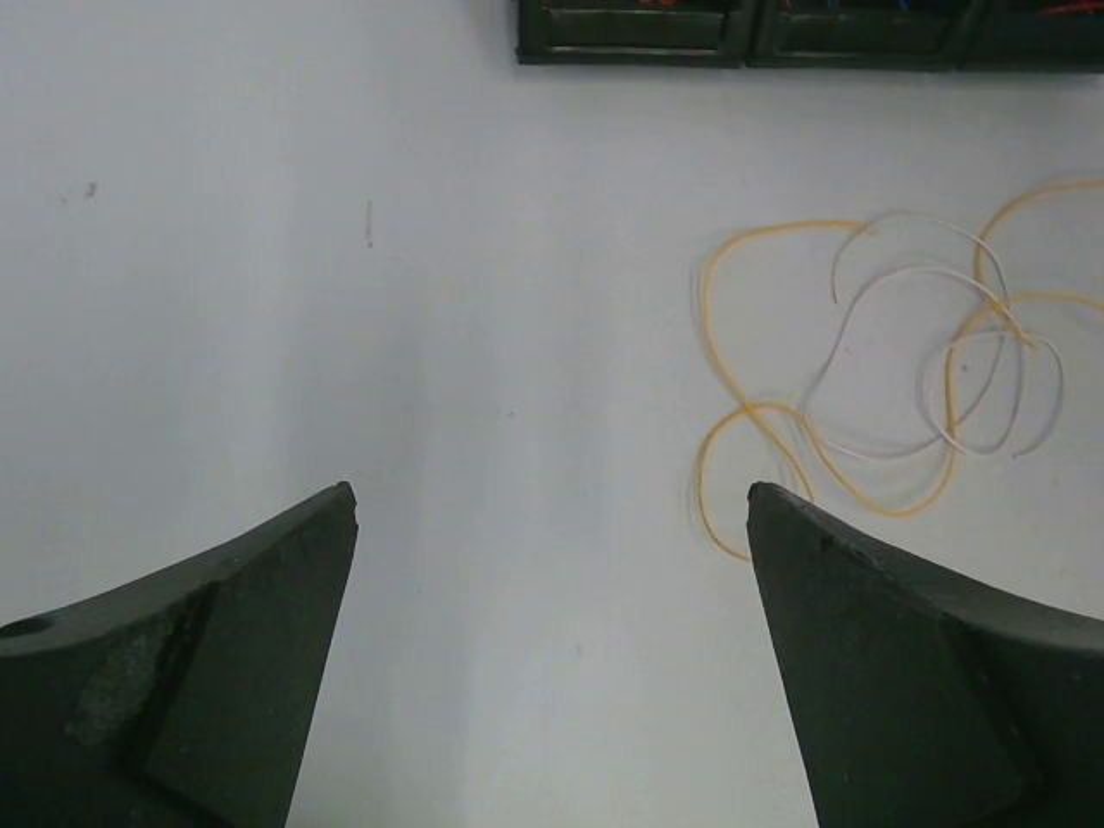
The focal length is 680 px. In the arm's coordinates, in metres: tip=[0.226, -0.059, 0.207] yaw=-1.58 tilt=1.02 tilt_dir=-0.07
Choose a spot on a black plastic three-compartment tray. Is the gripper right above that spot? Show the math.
Black plastic three-compartment tray: at (1037, 35)
Spot straight below the gripper: (518, 505)
Offset right in the image ≈ 0.278 m
Offset up in the image ≈ 0.249 m
Image right, in the arm's axes = (cos(yaw), sin(yaw)) = (cos(-1.58), sin(-1.58)) = (-0.009, -1.000)
Image up, in the arm's axes = (-sin(yaw), cos(yaw)) = (1.000, -0.009)
Move = offset right × image right + offset up × image up = 0.278 × (-0.009, -1.000) + 0.249 × (1.000, -0.009) = (0.246, -0.280) m
Target = tip + move = (0.226, -0.059) + (0.246, -0.280) = (0.472, -0.339) m
Length of the move = √(0.246² + (-0.280)²) = 0.373 m
Lined up (within 0.02 m)? 0.373 ≥ 0.02, so no
